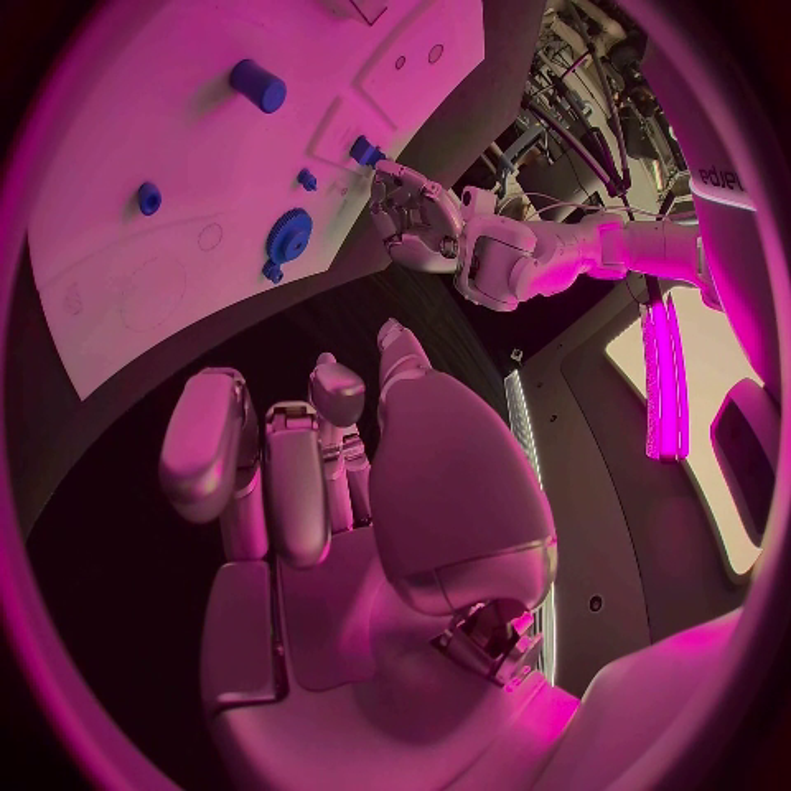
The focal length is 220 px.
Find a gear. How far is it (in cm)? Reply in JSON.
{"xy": [289, 239], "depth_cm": 20.7}
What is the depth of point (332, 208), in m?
0.251
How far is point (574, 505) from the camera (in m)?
1.180
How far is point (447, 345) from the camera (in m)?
2.011
